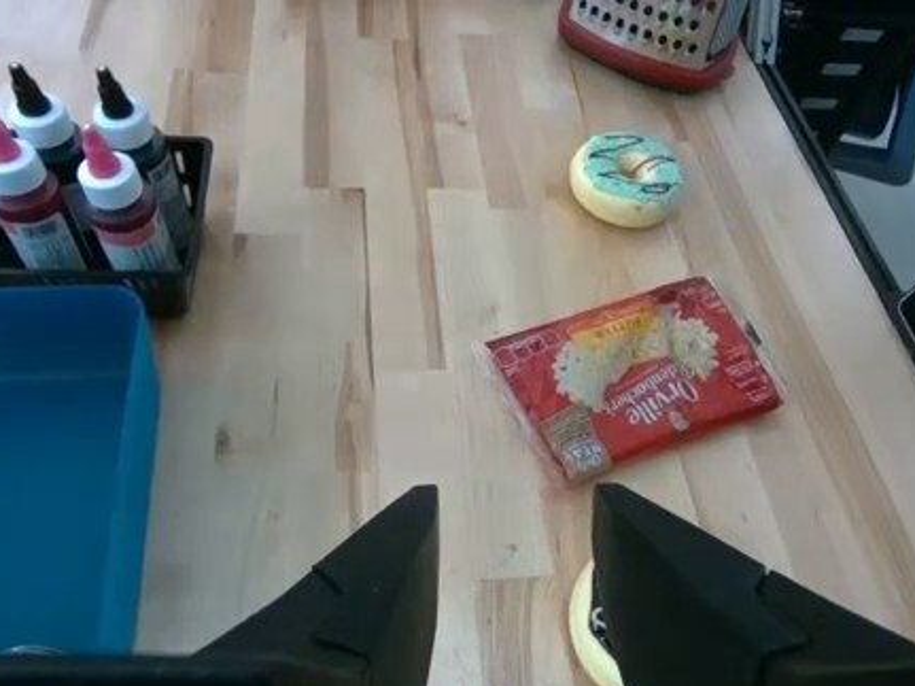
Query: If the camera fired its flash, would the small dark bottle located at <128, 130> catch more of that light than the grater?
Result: yes
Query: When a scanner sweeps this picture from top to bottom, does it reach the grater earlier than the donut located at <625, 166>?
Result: yes
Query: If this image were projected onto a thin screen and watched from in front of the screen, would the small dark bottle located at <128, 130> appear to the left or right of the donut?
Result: left
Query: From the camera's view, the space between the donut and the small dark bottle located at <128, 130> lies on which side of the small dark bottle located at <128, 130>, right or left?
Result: right
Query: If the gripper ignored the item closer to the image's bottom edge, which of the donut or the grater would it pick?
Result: the grater
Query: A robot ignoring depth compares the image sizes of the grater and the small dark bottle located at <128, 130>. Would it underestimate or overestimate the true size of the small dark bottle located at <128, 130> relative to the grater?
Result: overestimate
